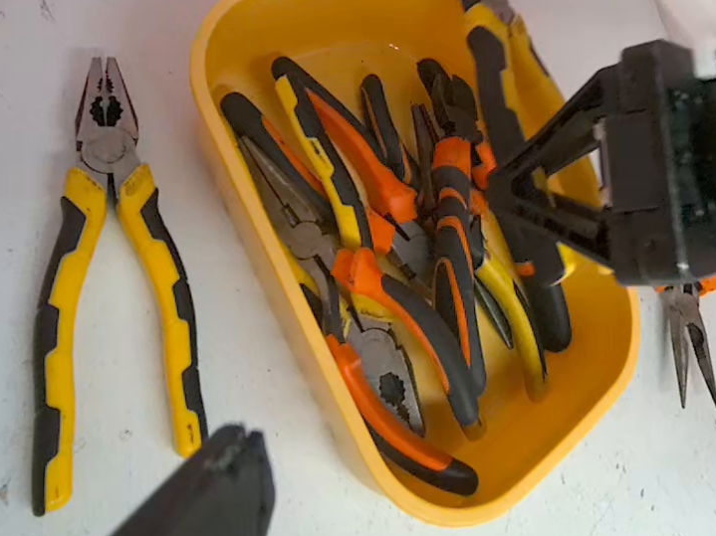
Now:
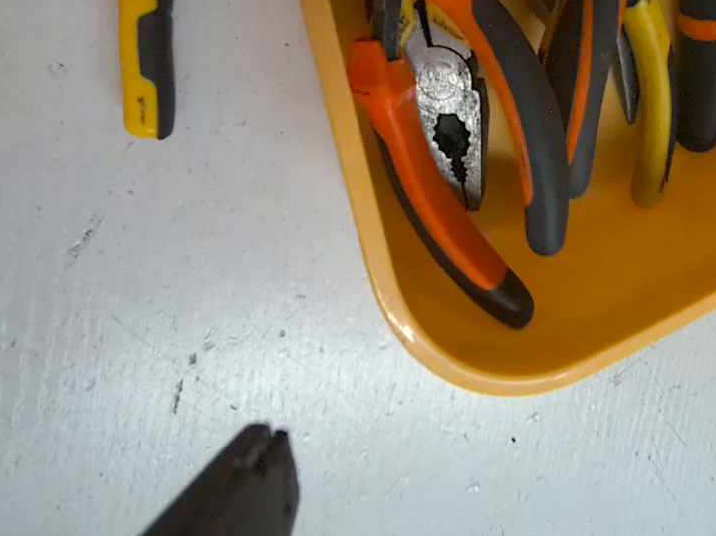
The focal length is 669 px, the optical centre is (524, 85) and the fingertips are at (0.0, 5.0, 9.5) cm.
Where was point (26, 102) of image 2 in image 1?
[107, 465]
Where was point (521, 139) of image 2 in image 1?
[436, 362]
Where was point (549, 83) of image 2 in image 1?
[441, 318]
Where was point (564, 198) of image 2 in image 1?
[473, 392]
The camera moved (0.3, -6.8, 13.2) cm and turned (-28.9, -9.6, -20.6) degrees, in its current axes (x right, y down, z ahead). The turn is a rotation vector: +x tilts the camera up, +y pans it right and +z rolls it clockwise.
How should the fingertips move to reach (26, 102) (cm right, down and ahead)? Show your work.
Same point in image 1: (107, 465)
Lens distortion: small
With the camera's turn undone = (107, 465) rotated by (28.9, 9.6, 20.6) degrees = (243, -35)
Disparity in x = 243 − 26 = 217 px
Pixels from centre = 243 − 524 = -281 px
Depth = (focal length × move right − pixels from centre × move ahead) / disparity = (669 × 0.3 − (-281) × 13.2) / 217 = (200.7 − (-3709.2)) / 217 = 3909.9 / 217 = 18.0 cm
Right of the camera = (x − centre x) × depth / focal length = (26 − 524) × 18.0 / 669 = -13.4 cm
Down from the camera = (y − centre y) × depth / focal length = (102 − 85) × 18.0 / 669 = 0.5 cm
From the fingertips = (right, down, depth) − fingertips = (-13.4, 0.5, 18.0) − (0.0, 5.0, 9.5) = (-13.4, -4.5, 8.5) cm
Would closing now pinch that exact spot? no
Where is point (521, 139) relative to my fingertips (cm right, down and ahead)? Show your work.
Same point in image 1: (436, 362)
Lens distortion: small, but non-square pixels can throw off triangulation
Depth by eye ≈ 17.5 cm
Right of the camera = (x − centre x) × depth / focal length = (521 − 524) × 17.5 / 669 = -0.1 cm
Down from the camera = (y − centre y) × depth / focal length = (139 − 85) × 17.5 / 669 = 1.4 cm
From the fingertips = (right, down, depth) − fingertips = (-0.1, 1.4, 17.5) − (0.0, 5.0, 9.5) = (-0.1, -3.6, 8.0) cm
Would closing now pinch that exact spot? no
